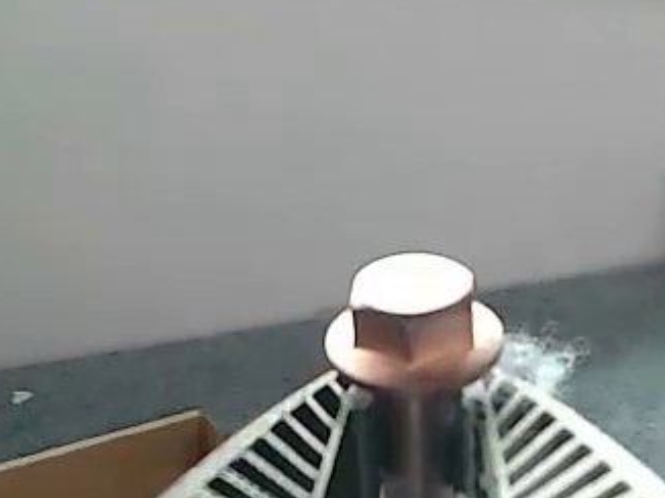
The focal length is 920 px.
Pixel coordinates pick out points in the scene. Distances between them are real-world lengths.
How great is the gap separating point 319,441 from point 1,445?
380mm

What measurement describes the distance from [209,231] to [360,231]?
91 millimetres

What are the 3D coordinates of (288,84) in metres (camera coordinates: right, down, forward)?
(-0.023, -0.088, 0.500)

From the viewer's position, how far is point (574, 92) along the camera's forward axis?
1.871ft

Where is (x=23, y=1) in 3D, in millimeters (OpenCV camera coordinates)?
(-139, -112, 438)

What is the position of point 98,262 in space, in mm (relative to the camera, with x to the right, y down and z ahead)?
(-122, 7, 506)

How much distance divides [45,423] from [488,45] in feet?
1.03

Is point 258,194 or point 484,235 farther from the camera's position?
point 484,235

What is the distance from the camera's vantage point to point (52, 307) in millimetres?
507

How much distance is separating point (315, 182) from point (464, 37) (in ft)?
0.39

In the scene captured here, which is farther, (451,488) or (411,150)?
(411,150)

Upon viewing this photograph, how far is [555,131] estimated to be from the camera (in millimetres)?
578

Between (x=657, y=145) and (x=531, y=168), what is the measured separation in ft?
0.34

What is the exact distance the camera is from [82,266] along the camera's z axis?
1.651 feet

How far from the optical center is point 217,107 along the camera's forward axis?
0.49 m

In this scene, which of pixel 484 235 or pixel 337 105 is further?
pixel 484 235

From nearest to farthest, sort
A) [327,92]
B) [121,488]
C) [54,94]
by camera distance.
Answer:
[121,488]
[54,94]
[327,92]

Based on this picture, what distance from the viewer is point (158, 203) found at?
0.50 metres

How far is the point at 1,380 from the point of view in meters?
0.50

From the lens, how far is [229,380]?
50.5 centimetres

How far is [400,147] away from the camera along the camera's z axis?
54.1 cm

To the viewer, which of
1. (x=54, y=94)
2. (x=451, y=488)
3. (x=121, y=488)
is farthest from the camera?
(x=54, y=94)
